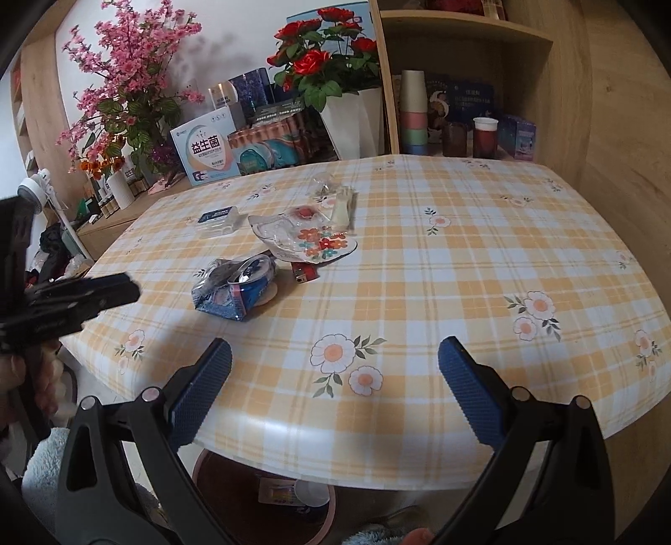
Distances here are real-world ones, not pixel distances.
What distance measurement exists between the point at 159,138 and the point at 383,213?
1.128 meters

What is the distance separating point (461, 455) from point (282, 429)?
0.444 feet

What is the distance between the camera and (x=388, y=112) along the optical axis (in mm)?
483

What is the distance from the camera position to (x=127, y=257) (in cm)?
44.3

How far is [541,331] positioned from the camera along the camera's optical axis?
180 mm

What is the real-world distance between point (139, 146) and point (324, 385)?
129.8 cm

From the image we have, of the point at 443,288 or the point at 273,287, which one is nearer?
the point at 443,288

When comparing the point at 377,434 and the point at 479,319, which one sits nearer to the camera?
the point at 377,434

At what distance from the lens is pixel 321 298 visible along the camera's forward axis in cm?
26.4

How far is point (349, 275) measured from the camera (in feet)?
0.931

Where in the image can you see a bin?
(227,496)

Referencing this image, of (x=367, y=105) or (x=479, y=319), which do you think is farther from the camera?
(x=367, y=105)

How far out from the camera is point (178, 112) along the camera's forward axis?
85.3 cm

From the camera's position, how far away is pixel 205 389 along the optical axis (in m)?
0.082

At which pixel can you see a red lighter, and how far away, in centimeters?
[305, 273], 28.9 centimeters

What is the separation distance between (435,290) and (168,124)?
1.311m

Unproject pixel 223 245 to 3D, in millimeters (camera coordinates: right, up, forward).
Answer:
(-179, 37, 381)

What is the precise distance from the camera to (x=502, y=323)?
0.200 meters

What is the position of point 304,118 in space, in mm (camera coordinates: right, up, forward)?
(-88, 412, 623)
